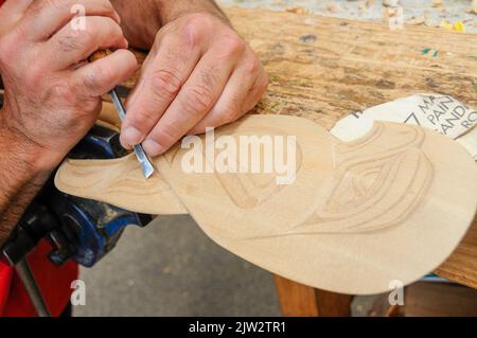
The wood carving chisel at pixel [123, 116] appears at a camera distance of 51.9 cm.
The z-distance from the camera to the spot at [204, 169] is 50.4 cm.
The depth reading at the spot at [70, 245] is 59.1 cm.
